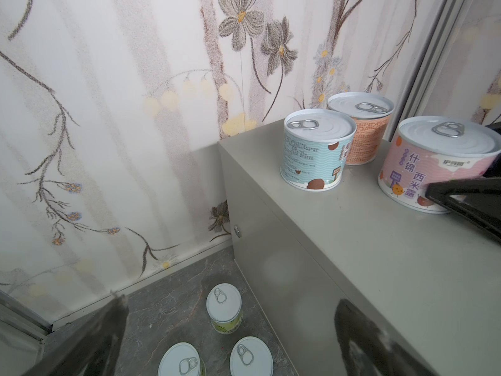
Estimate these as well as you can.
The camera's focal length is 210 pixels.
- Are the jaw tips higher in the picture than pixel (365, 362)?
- yes
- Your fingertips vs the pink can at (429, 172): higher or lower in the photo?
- lower
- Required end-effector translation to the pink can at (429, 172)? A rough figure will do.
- 182 mm right, 13 mm up and 110 mm forward
